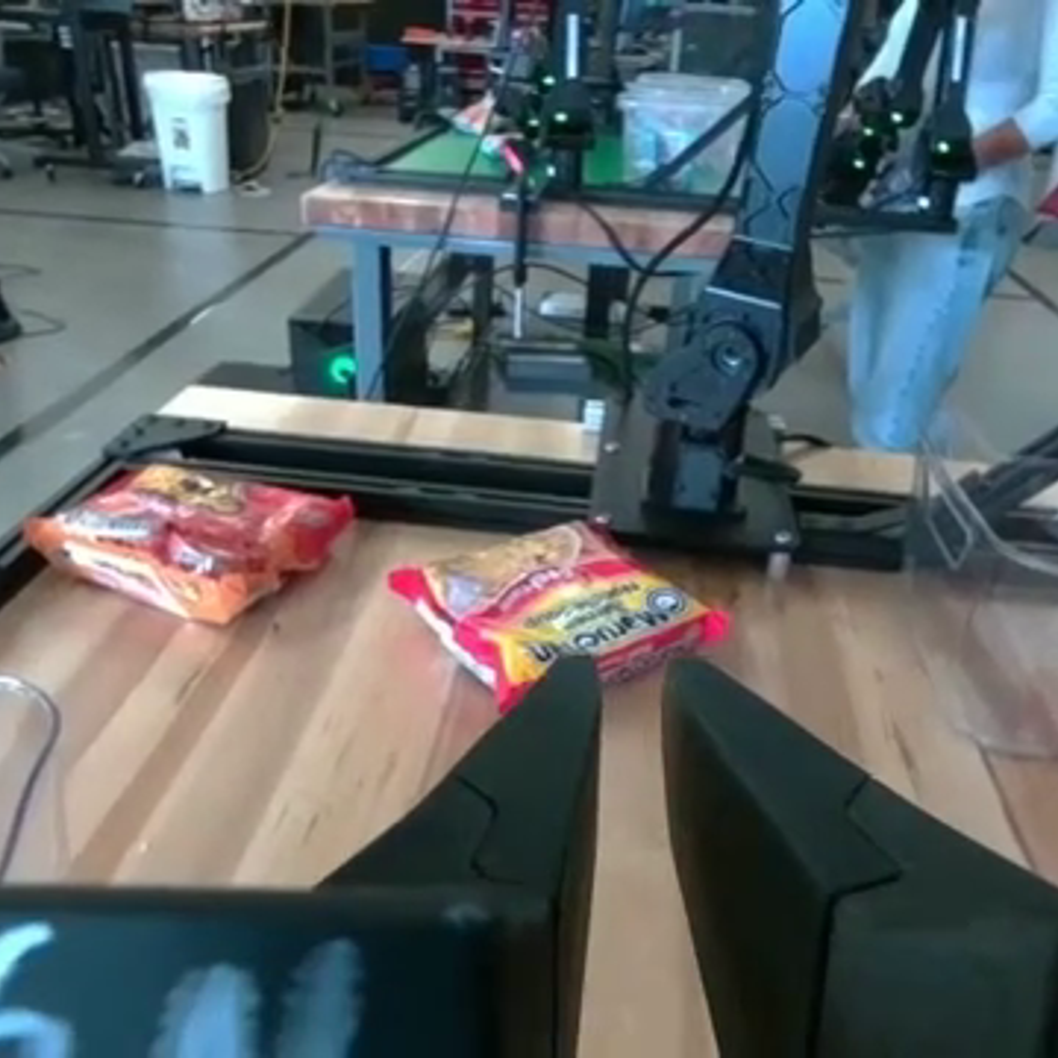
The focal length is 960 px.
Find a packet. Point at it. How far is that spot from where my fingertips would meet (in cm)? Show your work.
Where the fingertips would meet: at (641, 703), depth: about 11.0 cm
Packet: at (189, 539), depth: about 50.1 cm
Forward = object depth - fingertip depth = 50.1 - 11.0 = 39.1 cm
Right of the fingertips: about -20.2 cm
Down from the fingertips: about -1.8 cm
Total distance = sqrt(forward^2 + right^2 + down^2) = sqrt(39.1^2 + (-20.2)^2 + (-1.8)^2) = 44.0 cm
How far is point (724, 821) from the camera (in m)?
0.08
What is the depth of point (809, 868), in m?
0.06
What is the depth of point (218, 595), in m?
0.48
